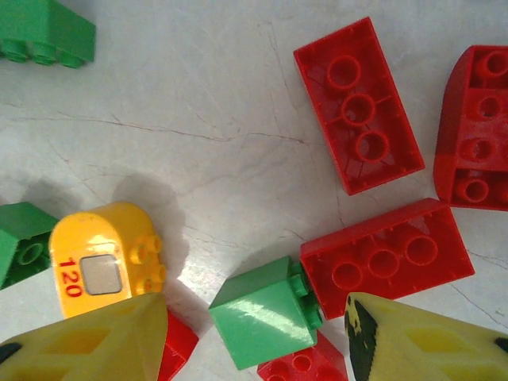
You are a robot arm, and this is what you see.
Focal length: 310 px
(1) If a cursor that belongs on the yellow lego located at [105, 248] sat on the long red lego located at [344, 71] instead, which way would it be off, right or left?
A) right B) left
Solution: A) right
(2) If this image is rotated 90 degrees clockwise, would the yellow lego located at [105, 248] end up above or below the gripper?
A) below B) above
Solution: B) above
